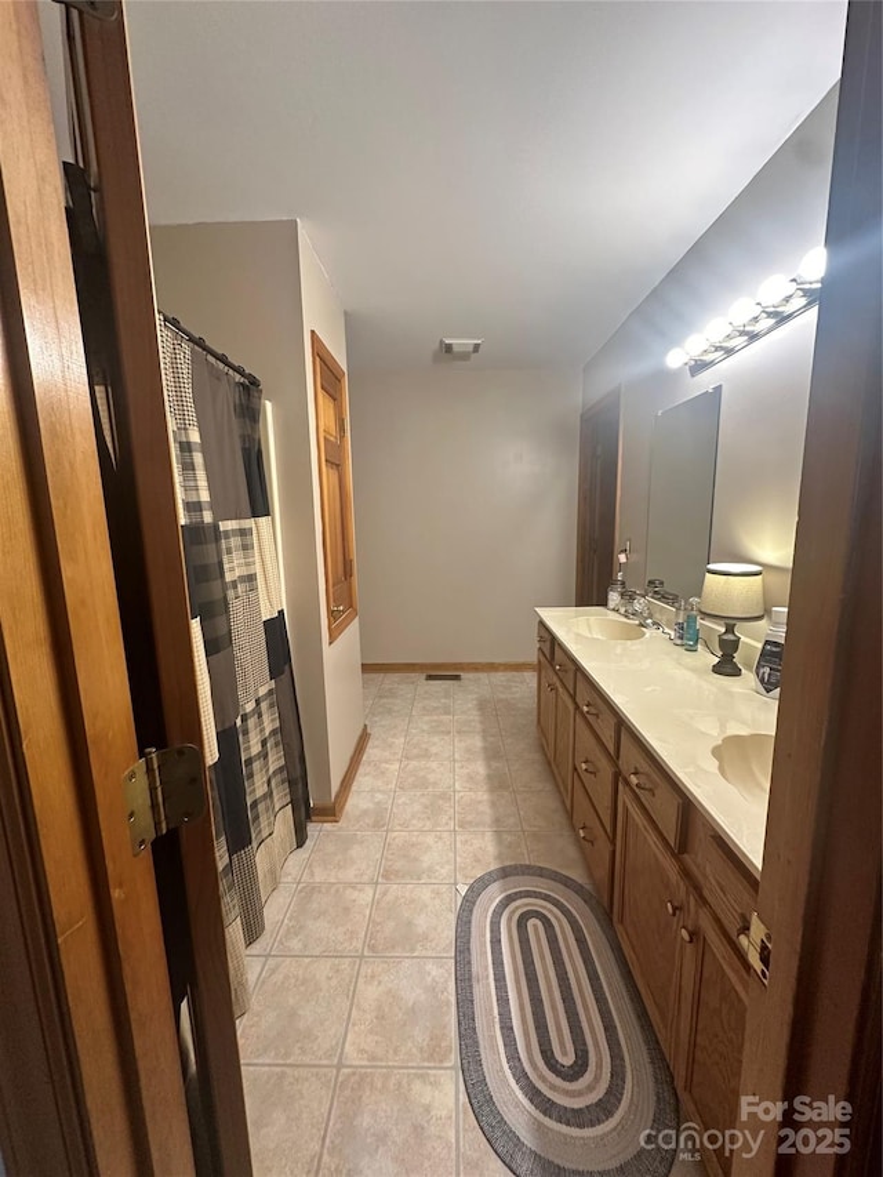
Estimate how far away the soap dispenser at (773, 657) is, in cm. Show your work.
Edge pixels: (775, 606), (765, 695)
Real size ≈ 27.5 cm
Size in pixels = √((775 - 765)² + (695 - 606)²) = 90 px
Focal length ≈ 470 px
Depth = focal length × real size / size in pixels = 470 × 27.5 / 90 = 143.6 cm
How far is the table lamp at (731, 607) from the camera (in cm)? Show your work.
Edge pixels: (731, 562), (731, 678)
Real size ≈ 39.8 cm
Size in pixels = 678 - 562 = 116 px
Depth = focal length × real size / size in pixels = 470 × 39.8 / 116 = 161.3 cm
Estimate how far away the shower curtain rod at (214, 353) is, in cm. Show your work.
Edge pixels: (159, 314), (260, 387)
Real size ≈ 41.2 cm
Size in pixels = √((260 - 159)² + (387 - 314)²) = 125 px
Depth = focal length × real size / size in pixels = 470 × 41.2 / 125 = 154.9 cm
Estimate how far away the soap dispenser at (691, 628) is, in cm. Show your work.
Edge pixels: (691, 598), (691, 651)
Real size ≈ 22.5 cm
Size in pixels = 651 - 598 = 53 px
Depth = focal length × real size / size in pixels = 470 × 22.5 / 53 = 199.5 cm
